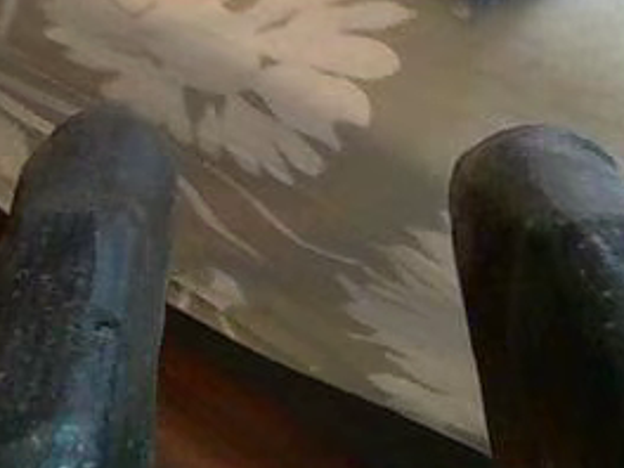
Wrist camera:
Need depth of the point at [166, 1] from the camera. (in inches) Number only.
11.0

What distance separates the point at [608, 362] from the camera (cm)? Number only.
6.7

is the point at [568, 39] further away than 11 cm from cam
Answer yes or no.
Yes

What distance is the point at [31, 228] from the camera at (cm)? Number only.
7.1

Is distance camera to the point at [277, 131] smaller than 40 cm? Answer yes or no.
Yes

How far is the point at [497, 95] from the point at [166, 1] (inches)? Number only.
3.9

